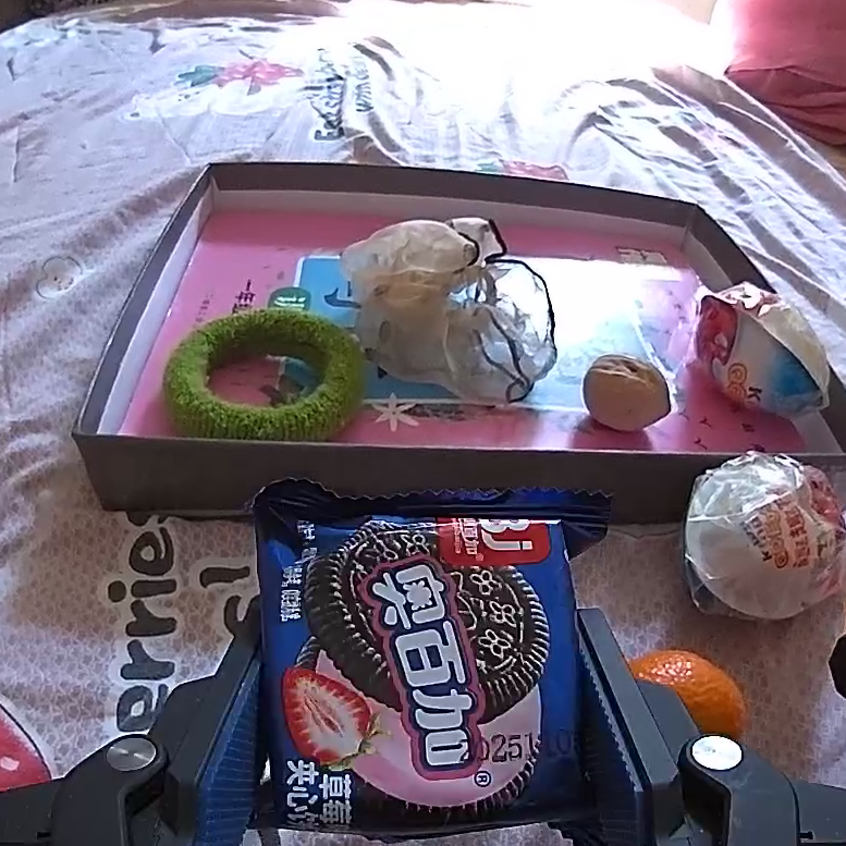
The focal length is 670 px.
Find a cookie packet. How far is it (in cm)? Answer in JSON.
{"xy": [420, 653], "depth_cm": 10.2}
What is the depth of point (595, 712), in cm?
9.3
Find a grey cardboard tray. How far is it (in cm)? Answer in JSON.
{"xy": [136, 471], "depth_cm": 20.1}
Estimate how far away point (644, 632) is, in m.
0.196
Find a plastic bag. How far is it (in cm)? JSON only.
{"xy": [451, 314], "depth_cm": 25.8}
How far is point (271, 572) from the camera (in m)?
0.109
